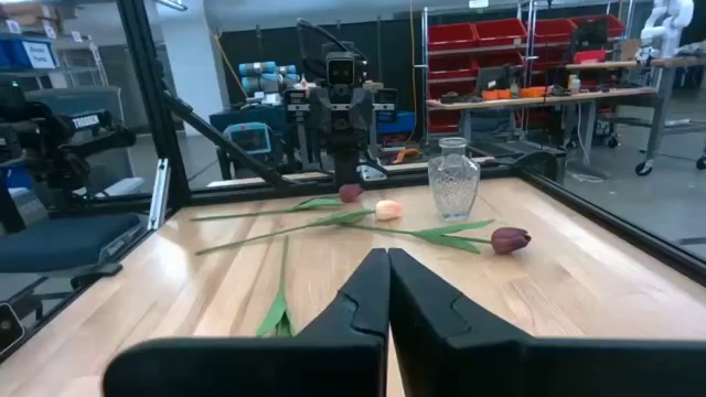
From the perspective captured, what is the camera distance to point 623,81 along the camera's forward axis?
3351mm

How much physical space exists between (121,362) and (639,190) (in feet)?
12.177

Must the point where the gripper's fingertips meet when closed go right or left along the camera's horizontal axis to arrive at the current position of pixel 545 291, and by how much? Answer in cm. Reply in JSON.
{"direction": "right", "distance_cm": 19.7}

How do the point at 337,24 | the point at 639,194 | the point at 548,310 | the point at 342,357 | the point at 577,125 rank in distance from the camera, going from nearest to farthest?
the point at 342,357 → the point at 548,310 → the point at 639,194 → the point at 577,125 → the point at 337,24

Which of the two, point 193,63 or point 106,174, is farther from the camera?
point 193,63

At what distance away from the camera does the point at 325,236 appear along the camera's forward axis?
56.4cm

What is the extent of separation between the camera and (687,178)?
305.8cm

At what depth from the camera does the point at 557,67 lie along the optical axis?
3786 mm

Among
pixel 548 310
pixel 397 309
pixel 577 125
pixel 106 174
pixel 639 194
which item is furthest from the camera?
pixel 577 125

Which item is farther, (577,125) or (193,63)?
(193,63)

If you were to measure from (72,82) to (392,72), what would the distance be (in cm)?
362.1

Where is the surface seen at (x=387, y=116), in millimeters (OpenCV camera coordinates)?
(56, -144, 605)

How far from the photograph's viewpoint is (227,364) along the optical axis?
0.034m

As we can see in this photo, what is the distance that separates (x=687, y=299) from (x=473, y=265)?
0.207 m

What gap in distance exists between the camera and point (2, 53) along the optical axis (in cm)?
317.3

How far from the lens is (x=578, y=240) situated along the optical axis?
0.484m

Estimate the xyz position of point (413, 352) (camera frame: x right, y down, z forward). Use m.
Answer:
(0.012, 0.032, 0.075)

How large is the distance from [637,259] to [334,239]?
39.4 centimetres

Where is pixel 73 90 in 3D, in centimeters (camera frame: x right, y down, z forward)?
(-125.8, -49.2, 157.5)

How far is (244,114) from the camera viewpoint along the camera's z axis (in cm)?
270.4

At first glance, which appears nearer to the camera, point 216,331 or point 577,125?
point 216,331

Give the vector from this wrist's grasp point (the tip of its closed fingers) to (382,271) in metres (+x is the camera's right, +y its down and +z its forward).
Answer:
(-0.004, -0.001, -0.023)

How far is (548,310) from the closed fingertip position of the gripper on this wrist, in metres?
0.322

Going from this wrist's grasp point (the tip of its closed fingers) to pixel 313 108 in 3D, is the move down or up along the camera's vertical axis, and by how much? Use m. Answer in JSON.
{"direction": "up", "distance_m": 0.166}

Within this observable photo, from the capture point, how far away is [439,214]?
0.607 meters

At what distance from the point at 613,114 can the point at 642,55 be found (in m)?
0.948

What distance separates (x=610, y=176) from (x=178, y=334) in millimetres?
3874
